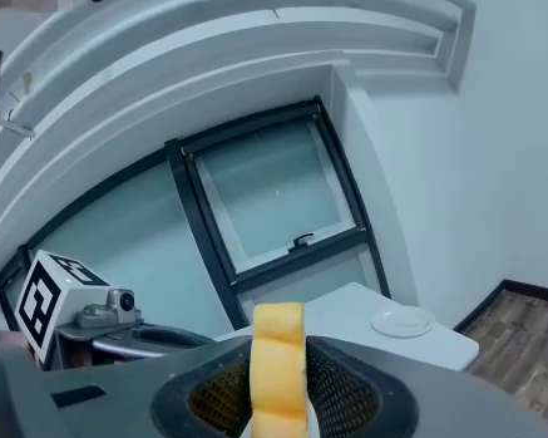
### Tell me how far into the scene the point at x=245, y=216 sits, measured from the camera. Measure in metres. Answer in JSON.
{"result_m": 1.086}

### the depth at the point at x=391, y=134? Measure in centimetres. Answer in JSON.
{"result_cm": 83.4}

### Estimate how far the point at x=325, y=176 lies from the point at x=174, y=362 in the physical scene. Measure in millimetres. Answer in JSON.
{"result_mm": 1169}

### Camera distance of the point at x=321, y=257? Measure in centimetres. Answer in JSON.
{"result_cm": 103.1}

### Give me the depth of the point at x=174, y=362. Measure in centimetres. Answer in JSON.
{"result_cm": 5.9}

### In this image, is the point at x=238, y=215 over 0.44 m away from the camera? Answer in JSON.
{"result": true}

